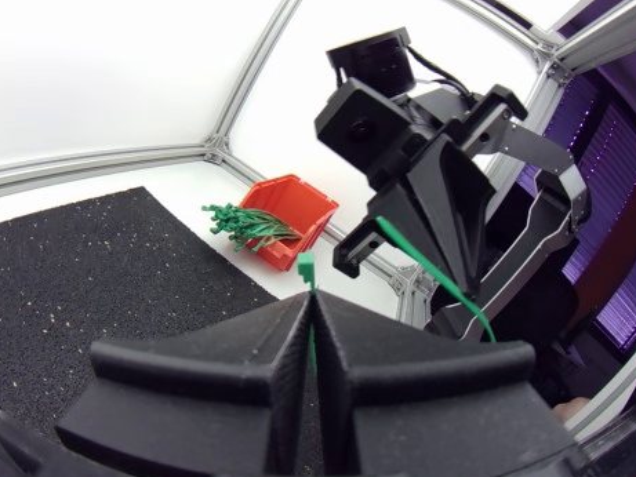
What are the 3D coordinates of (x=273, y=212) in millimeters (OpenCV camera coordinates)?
(-109, -62, 764)

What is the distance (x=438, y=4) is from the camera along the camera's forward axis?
1.992ft

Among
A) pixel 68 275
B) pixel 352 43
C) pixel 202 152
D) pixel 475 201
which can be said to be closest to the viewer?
pixel 475 201

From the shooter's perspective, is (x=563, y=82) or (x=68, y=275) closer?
(x=68, y=275)

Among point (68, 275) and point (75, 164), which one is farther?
point (75, 164)

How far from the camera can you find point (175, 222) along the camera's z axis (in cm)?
53.9

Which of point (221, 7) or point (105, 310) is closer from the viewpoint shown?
point (105, 310)

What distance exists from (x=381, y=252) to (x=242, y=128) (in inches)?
21.71

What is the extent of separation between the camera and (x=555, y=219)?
326mm

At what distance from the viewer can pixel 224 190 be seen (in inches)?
30.70

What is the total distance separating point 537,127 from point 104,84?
38.38 inches

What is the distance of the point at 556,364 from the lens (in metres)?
1.218

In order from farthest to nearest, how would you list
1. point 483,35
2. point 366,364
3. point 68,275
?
1. point 483,35
2. point 68,275
3. point 366,364

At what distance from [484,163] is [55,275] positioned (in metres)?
0.900

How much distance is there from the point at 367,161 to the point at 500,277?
29.8 cm

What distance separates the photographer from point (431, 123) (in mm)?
224

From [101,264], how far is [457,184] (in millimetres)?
438

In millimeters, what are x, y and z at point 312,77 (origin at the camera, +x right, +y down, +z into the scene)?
(-14, -439, 777)

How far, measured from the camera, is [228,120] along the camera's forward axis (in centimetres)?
86.0

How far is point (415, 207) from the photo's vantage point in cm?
15.6

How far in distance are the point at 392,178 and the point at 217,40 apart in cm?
69.7

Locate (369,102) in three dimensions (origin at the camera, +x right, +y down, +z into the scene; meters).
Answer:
(0.031, -0.080, 0.171)

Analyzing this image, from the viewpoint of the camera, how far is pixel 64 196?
0.419 m
